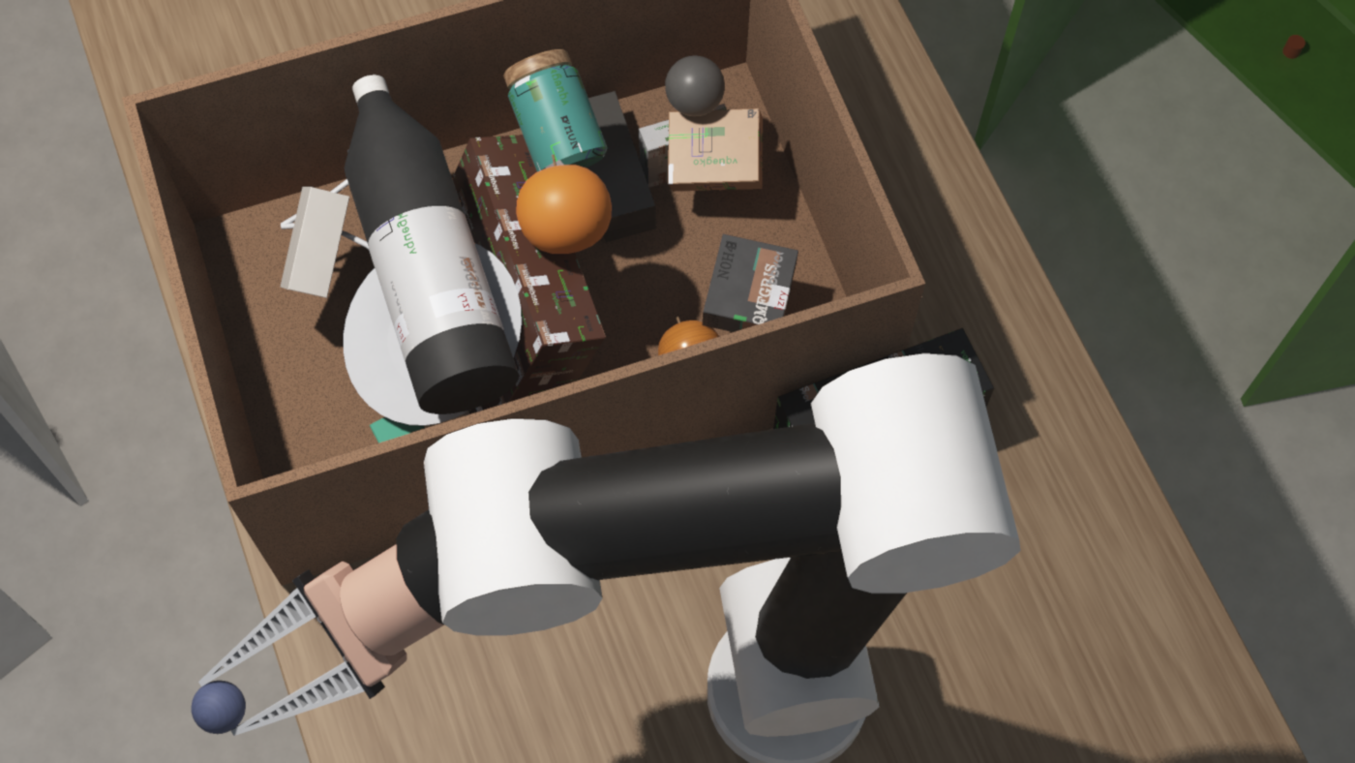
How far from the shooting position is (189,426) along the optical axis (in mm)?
2698

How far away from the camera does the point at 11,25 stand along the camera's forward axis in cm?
298.3

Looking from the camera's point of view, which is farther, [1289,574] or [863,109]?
[1289,574]

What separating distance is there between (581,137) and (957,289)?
41.6 cm

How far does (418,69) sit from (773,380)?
44.5 cm

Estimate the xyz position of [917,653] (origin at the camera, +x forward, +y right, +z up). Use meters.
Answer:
(1.636, 0.214, -0.243)

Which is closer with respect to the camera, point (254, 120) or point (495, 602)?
point (495, 602)

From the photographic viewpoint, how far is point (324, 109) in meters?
1.711

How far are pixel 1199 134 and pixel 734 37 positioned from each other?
1.325m

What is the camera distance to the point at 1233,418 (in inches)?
106.75

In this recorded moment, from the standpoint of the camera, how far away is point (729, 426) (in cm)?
168.2

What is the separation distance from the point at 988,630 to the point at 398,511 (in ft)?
1.762

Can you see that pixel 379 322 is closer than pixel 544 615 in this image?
No

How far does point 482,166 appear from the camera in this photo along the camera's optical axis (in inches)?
64.60

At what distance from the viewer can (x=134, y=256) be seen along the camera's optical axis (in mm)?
2813

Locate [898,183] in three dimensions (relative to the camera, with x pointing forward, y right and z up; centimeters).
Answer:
(183.2, 22.1, 19.8)

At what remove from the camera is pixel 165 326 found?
2764mm
